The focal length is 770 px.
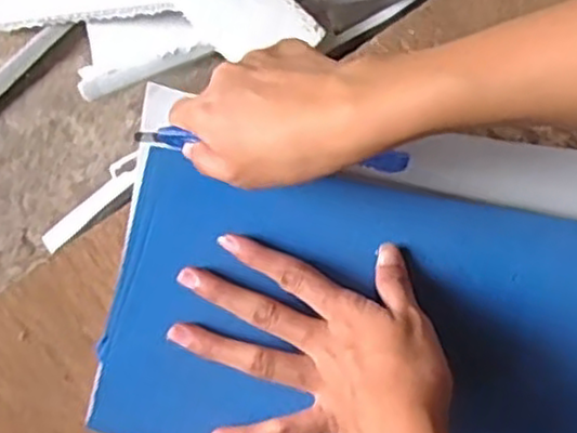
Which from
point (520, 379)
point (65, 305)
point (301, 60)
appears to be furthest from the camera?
point (65, 305)

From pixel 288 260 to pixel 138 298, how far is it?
83 millimetres

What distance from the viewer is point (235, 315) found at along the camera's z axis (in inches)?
16.09

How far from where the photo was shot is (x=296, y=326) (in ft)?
1.312

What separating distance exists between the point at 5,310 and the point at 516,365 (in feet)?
0.927

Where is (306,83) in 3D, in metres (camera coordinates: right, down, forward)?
(0.009, -0.060, 0.344)

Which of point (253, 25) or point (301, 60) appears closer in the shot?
point (301, 60)

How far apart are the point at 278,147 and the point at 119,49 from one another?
8.86 inches

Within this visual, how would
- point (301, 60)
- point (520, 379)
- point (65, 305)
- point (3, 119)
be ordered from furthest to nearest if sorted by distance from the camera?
point (3, 119), point (65, 305), point (520, 379), point (301, 60)

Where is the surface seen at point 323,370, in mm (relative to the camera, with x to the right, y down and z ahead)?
(18, 77, 393)

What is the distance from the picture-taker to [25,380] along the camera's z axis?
44.8 centimetres

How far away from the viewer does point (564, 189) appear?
42.7 centimetres

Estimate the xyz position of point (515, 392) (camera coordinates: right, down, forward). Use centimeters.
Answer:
(12.0, 9.2, 40.1)

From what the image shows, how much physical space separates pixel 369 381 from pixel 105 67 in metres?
0.294

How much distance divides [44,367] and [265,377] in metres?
0.131

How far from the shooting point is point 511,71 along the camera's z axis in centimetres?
28.7

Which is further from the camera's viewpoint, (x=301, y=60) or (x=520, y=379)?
(x=520, y=379)

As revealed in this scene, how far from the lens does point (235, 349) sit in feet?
1.324

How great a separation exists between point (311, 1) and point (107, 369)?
25.6cm

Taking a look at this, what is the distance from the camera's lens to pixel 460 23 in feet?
1.501

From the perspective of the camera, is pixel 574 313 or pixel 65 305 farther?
pixel 65 305

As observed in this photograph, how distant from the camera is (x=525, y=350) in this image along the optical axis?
0.404m

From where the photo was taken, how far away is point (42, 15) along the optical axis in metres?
0.535
